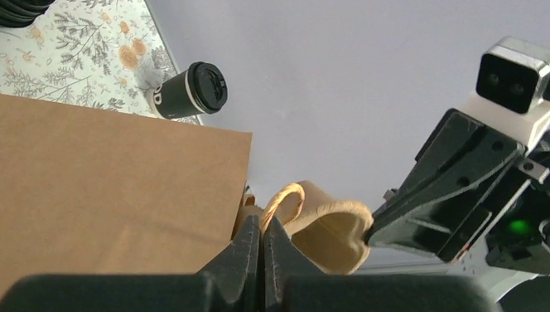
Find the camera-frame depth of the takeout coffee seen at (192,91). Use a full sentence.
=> The range from the camera to the takeout coffee seen at (192,91) is 584 mm.
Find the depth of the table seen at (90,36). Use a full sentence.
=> The range from the camera to the table seen at (90,36) is 551 mm.
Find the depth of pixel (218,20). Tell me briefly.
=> The range from the camera to pixel (218,20) is 741 mm.
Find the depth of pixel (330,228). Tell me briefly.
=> The range from the camera to pixel (330,228) is 235 mm.
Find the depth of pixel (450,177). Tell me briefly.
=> The range from the camera to pixel (450,177) is 249 mm.
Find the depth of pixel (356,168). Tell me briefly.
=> The range from the camera to pixel (356,168) is 788 mm.
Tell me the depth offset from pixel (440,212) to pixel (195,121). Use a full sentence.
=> The depth gap between pixel (440,212) and the farther pixel (195,121) is 502 mm.
